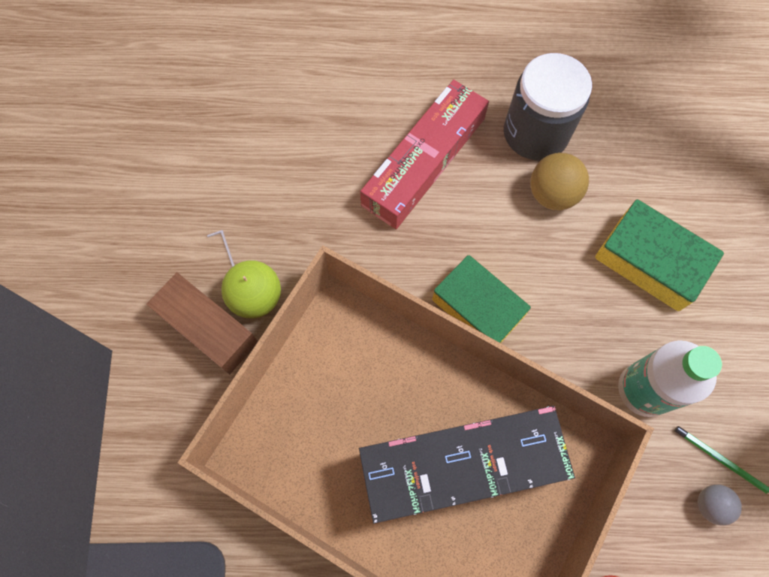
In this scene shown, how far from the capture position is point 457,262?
76.7 cm

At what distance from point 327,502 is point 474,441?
0.172 m

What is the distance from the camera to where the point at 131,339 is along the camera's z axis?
2.415ft

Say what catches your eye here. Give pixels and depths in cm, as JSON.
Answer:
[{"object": "ball", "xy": [719, 505], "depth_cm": 64.5}]

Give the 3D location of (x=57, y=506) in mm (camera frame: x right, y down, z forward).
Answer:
(-242, 161, 481)

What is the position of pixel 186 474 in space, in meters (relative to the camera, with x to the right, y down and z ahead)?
(-0.209, 0.197, 0.689)

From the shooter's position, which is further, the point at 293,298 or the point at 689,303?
the point at 689,303

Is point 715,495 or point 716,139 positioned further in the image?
point 716,139

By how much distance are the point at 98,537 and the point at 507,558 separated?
1.376 feet

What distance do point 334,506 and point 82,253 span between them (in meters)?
0.416

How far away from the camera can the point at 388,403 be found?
0.711m

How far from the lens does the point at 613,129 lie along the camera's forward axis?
32.54 inches

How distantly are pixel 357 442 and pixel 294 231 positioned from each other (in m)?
0.259

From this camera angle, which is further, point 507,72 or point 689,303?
point 507,72

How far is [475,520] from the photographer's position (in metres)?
0.673

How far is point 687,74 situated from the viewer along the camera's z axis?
33.60 inches

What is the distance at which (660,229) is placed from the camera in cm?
73.8

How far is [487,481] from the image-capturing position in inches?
24.12
